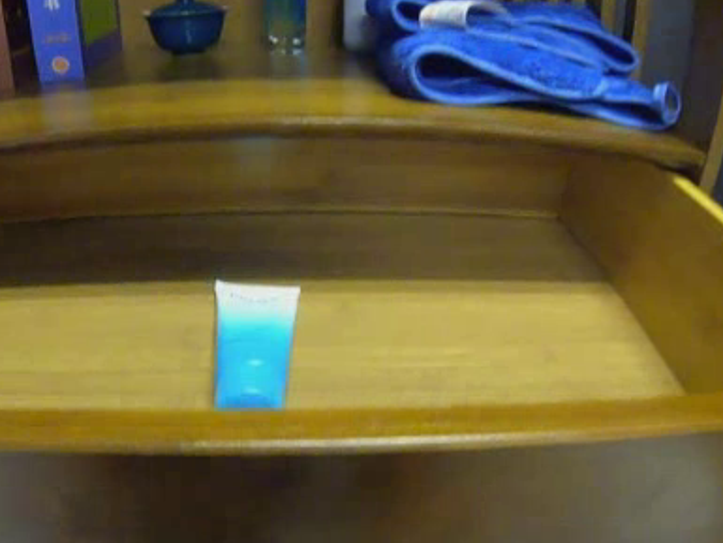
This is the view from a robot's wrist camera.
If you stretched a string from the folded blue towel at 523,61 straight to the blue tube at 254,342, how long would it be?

I'd say 25.9 cm.

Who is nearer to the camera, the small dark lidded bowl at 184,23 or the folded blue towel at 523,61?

That's the folded blue towel.

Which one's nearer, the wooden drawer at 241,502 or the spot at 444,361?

That's the wooden drawer at 241,502.

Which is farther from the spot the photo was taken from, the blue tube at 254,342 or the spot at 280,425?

The blue tube at 254,342 is more distant.

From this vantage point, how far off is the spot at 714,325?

About 31.2 cm from the camera.

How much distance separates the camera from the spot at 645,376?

The spot at 645,376 sits about 33.7 cm away.

